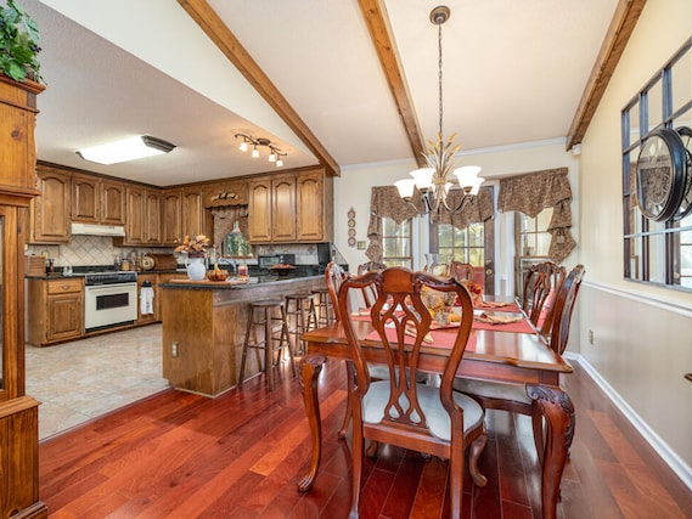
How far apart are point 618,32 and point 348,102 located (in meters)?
2.13

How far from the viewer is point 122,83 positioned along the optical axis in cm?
235

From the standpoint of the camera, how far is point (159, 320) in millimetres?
5398

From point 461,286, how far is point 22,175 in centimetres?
167

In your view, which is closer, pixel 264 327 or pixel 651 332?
pixel 651 332

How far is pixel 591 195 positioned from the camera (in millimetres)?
3425

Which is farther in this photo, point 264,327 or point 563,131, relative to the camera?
point 563,131

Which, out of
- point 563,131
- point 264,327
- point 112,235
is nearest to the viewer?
point 264,327

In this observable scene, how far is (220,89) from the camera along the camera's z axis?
9.07ft

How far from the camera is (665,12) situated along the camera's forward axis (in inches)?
82.6

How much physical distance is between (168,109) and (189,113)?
16 cm

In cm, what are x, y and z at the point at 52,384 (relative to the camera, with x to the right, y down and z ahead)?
(-252, 108, 277)

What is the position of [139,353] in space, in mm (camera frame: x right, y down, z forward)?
(-2373, 1073, 3746)

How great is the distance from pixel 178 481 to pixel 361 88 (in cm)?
332

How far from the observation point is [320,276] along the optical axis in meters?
4.23

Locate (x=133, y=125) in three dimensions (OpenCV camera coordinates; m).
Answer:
(-2.01, -1.26, 3.08)

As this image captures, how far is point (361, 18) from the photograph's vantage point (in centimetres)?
254

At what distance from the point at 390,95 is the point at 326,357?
9.00ft

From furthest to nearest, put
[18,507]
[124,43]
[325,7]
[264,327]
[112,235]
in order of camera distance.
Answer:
[112,235] → [264,327] → [325,7] → [124,43] → [18,507]

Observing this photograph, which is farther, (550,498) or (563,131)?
(563,131)

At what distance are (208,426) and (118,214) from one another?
423 cm

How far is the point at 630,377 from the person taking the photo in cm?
246

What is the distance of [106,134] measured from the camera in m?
3.26
